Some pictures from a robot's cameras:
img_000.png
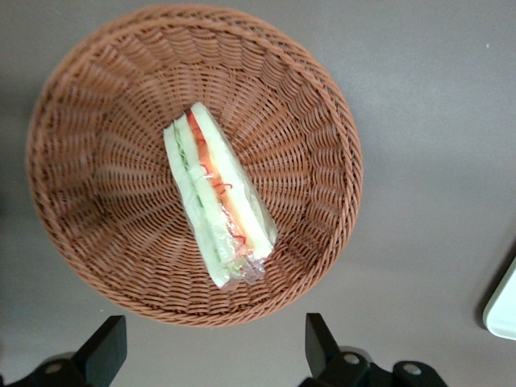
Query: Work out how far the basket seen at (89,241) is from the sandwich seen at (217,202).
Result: Somewhere around 15.8 cm.
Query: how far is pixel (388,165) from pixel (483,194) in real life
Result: About 12.1 cm.
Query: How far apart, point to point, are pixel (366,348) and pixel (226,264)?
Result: 29.9 cm
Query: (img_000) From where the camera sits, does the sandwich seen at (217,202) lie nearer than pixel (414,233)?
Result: Yes
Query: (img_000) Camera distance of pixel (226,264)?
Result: Close to 22.2 cm.
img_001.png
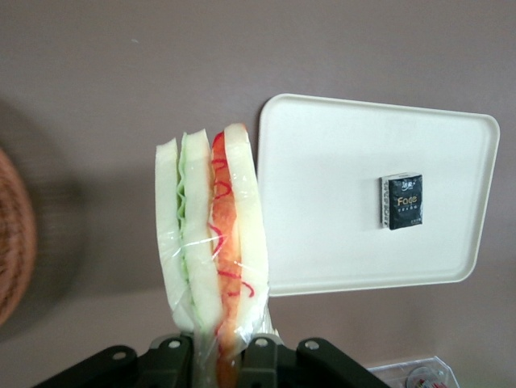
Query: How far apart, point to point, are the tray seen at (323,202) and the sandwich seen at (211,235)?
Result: Roughly 32.2 cm.
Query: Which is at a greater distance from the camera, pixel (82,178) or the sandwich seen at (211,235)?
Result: The farther one is pixel (82,178).
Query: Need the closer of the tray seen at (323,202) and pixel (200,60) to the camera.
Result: Pixel (200,60) is closer.
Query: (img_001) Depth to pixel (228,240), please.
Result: It's roughly 12.6 cm from the lens.
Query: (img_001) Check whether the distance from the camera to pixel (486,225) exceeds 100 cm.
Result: No
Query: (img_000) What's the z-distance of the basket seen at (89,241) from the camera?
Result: It's 30.7 cm away.
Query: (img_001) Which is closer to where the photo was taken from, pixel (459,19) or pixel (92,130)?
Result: Going with pixel (92,130).
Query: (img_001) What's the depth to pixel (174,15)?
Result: Somewhere near 34.9 cm.
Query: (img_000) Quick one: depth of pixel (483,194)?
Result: Estimated at 35.4 cm.
